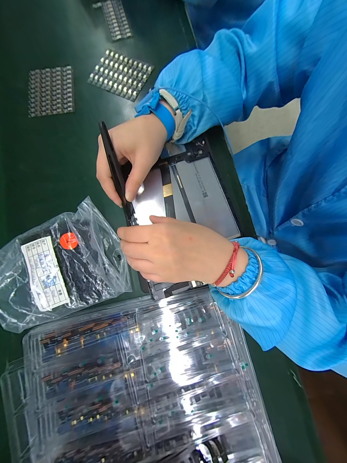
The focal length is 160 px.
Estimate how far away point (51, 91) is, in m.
0.287
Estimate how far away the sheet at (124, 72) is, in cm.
29.6
